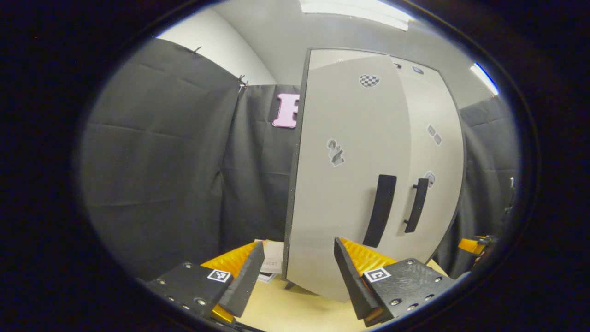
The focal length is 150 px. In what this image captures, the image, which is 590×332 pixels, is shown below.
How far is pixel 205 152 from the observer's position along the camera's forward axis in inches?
27.04

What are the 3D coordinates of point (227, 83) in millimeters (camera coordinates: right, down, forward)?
(-471, -655, 761)

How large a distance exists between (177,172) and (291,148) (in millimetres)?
678

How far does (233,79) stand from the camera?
0.82m

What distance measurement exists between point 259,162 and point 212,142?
0.34 metres

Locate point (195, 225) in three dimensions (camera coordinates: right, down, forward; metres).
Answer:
(-0.524, 0.337, 0.580)

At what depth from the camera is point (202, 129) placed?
2.120 feet

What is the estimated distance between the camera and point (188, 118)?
0.54 m

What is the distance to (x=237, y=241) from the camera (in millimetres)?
857

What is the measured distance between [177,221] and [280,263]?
54.6 cm

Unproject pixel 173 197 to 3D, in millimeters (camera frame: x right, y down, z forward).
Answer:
(-547, 148, 470)

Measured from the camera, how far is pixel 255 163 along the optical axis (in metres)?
0.94

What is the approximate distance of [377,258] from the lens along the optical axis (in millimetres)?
84

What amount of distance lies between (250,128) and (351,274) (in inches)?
40.95

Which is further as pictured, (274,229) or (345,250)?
(274,229)

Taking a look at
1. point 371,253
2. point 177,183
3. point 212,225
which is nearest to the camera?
point 371,253

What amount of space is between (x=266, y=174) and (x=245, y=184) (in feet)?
0.53

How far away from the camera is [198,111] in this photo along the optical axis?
1.953 feet

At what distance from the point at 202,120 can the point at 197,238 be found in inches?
28.29

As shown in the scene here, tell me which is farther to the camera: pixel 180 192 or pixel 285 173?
pixel 285 173

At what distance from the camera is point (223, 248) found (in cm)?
74.7

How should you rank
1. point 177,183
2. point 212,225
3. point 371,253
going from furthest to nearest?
point 212,225 > point 177,183 > point 371,253

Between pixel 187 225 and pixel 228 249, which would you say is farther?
pixel 228 249
